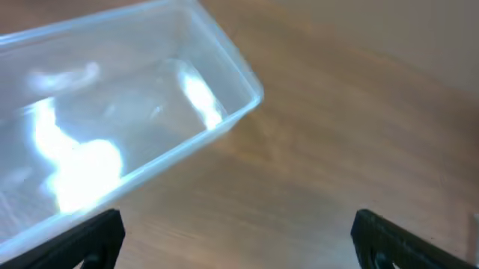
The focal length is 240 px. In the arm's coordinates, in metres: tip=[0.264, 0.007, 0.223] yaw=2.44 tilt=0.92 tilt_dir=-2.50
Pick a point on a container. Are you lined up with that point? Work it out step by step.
Container: at (130, 83)
Where the gripper would land, going straight down: (183, 238)
Gap right in the picture ~ -0.102 m
Gap up in the picture ~ 0.214 m
Picture right, in the arm's axes = (cos(yaw), sin(yaw)) = (cos(2.44), sin(2.44)) = (-0.764, 0.645)
Picture up, in the arm's axes = (-sin(yaw), cos(yaw)) = (-0.645, -0.764)
Move = gap right * picture right + gap up * picture up = -0.102 * (-0.764, 0.645) + 0.214 * (-0.645, -0.764) = (-0.060, -0.229) m
New position = tip + move = (0.264, 0.007) + (-0.060, -0.229) = (0.204, -0.222) m
Distance to move = sqrt((-0.060)**2 + (-0.229)**2) = 0.237 m
Lined up (within 0.02 m)? 0.237 >= 0.02, so no
